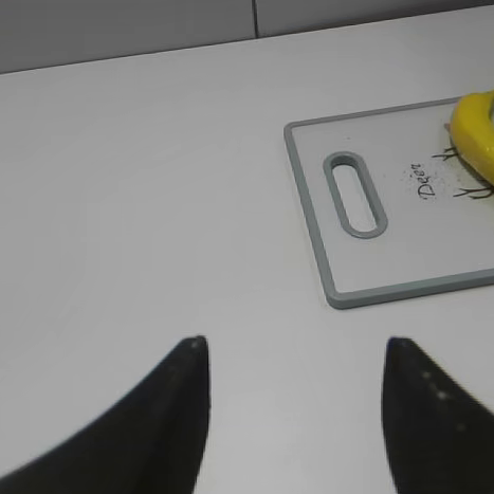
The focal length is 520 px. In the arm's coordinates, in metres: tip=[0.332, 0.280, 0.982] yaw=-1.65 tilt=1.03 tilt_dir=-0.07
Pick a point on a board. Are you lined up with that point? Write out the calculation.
Board: pixel (368, 291)
Where the gripper would land if lowered straight down: below the picture
Error right in the picture ≈ 0.055 m
Error up in the picture ≈ 0.166 m
Picture right, in the arm's axes = (cos(yaw), sin(yaw)) = (cos(-1.65), sin(-1.65)) = (-0.079, -0.997)
Picture up, in the arm's axes = (-sin(yaw), cos(yaw)) = (0.997, -0.079)
Move = error right × picture right + error up × picture up = 0.055 × (-0.079, -0.997) + 0.166 × (0.997, -0.079) = (0.161, -0.068) m
Goal = tip + move = (0.332, 0.280) + (0.161, -0.068) = (0.493, 0.212) m
Length of the move = √(0.161² + (-0.068)²) = 0.175 m
Lined up (within 0.02 m)? 0.175 ≥ 0.02, so no
